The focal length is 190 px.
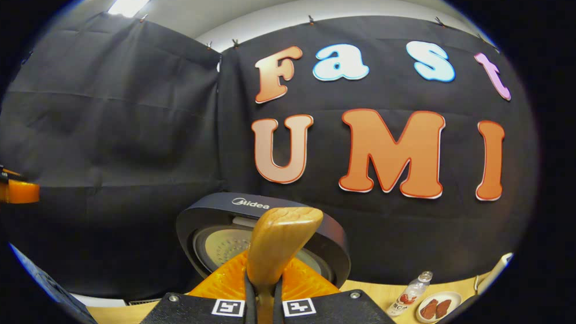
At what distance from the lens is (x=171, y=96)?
2.445ft

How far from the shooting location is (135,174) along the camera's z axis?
58.8 cm

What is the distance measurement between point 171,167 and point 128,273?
2.134 ft

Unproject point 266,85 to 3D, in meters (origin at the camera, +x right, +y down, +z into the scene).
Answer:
(-0.089, -0.403, 0.795)

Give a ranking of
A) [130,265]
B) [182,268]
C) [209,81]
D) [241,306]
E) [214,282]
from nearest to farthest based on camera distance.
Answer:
[241,306]
[214,282]
[130,265]
[182,268]
[209,81]

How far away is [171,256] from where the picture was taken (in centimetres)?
70.7

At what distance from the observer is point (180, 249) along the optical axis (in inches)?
30.41

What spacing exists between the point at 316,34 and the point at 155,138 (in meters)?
0.932

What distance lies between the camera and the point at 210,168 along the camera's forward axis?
919mm

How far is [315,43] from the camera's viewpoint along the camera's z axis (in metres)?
0.677

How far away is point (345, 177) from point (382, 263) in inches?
15.47

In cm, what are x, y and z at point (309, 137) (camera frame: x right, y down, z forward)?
(8.2, -10.3, 69.2)

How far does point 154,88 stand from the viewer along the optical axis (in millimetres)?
648

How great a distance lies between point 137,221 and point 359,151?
954 mm

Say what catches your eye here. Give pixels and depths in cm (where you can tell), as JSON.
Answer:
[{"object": "cooker lid", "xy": [214, 226]}, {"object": "spoon handle", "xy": [283, 238], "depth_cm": 8.1}, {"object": "small bottle", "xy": [410, 293]}]

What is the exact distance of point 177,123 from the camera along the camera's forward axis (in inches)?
30.73

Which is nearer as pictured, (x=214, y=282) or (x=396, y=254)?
(x=214, y=282)

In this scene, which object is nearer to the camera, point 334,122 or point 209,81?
point 334,122
